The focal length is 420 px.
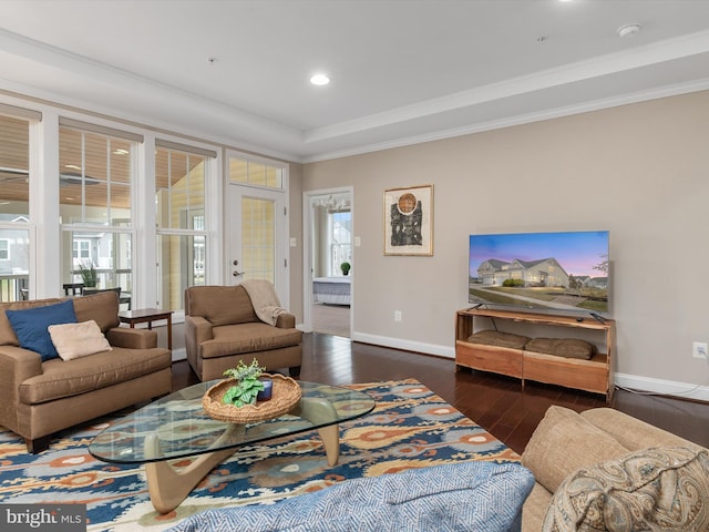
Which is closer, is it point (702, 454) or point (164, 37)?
point (702, 454)

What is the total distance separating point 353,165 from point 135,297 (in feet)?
9.93

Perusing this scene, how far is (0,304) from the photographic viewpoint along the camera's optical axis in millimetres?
2949

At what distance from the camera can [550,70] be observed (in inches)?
136

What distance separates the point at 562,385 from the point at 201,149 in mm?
4401

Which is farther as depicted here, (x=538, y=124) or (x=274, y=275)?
(x=274, y=275)

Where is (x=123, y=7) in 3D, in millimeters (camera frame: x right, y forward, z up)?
(-1421, 2596, 1591)

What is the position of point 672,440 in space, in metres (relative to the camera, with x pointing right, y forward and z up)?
(0.83, 1.10, -0.46)

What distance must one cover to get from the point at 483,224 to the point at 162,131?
3.53 meters

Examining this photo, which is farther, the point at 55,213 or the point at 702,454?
the point at 55,213

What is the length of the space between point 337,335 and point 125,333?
3122 millimetres

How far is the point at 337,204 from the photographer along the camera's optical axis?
31.3 ft

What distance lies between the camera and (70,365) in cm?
272

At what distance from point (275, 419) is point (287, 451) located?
1.64 ft

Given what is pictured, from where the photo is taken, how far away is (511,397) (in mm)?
3488

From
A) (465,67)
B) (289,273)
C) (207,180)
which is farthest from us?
(289,273)

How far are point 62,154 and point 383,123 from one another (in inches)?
122

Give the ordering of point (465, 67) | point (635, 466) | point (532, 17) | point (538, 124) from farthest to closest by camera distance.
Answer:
1. point (538, 124)
2. point (465, 67)
3. point (532, 17)
4. point (635, 466)

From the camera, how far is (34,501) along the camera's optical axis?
6.48 feet

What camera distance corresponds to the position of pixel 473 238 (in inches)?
169

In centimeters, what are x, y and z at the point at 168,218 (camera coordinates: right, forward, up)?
(-203, 462, 52)

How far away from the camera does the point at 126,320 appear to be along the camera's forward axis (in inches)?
144

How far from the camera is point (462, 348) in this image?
13.7ft
